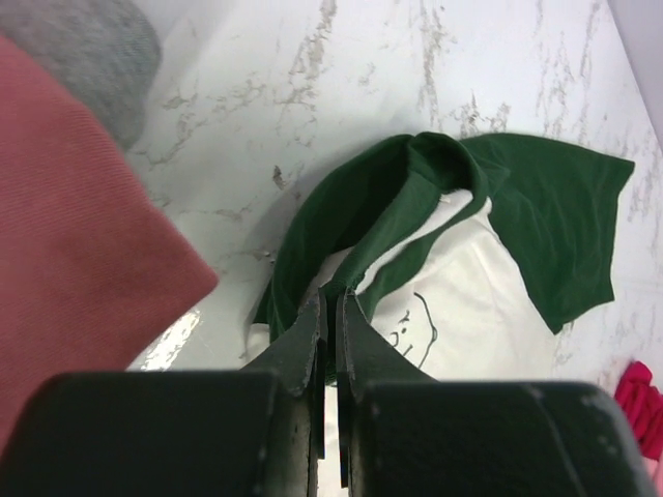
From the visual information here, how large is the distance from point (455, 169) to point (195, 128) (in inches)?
6.77

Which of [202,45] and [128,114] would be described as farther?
[202,45]

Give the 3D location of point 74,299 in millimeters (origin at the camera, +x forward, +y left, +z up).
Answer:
(84, 55, -10)

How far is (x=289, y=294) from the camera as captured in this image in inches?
9.44

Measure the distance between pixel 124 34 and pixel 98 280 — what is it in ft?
0.21

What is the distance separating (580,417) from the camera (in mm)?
31

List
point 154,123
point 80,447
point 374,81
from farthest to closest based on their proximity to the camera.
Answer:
point 374,81 → point 154,123 → point 80,447

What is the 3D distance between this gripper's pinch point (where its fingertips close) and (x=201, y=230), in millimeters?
113

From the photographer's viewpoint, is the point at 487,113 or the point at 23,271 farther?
the point at 487,113

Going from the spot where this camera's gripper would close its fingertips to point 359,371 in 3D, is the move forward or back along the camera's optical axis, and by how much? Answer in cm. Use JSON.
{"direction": "back", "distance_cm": 7.2}

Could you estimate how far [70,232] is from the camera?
0.08 meters

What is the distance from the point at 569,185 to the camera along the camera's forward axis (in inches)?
17.29

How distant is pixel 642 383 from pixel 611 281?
6.74 inches

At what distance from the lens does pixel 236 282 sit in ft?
0.80

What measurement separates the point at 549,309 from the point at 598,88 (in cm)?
26.4

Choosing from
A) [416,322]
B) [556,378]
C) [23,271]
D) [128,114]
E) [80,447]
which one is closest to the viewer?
[80,447]

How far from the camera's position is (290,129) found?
0.25 meters

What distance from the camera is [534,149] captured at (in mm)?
396

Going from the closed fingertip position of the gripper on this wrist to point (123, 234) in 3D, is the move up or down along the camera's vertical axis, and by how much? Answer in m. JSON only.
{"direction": "up", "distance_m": 0.022}

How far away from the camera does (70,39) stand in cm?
9.7

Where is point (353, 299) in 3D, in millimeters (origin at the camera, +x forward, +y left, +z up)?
(131, -5, -16)

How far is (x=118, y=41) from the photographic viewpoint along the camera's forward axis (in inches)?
3.98

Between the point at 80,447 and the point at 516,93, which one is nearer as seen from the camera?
the point at 80,447

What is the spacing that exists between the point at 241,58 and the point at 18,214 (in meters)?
0.19

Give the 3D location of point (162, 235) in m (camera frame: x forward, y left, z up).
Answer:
(0.095, 0.041, 0.004)

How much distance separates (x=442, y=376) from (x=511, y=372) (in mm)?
106

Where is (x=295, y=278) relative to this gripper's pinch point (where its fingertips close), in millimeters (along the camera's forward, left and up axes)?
(97, 23, 2)
